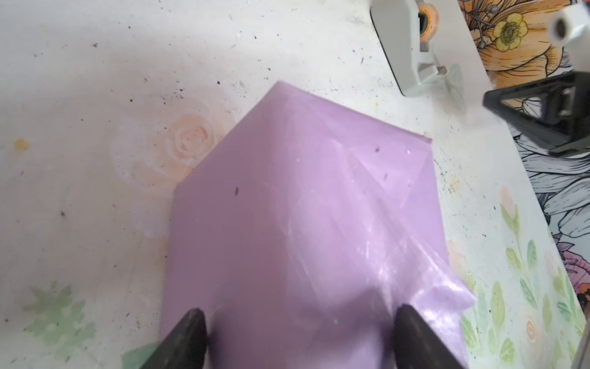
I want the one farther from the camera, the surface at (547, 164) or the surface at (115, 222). The surface at (547, 164).
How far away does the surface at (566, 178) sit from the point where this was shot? 557 mm.
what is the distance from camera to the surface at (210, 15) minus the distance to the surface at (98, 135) 59 mm.
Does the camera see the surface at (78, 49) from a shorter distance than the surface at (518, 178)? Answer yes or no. Yes.
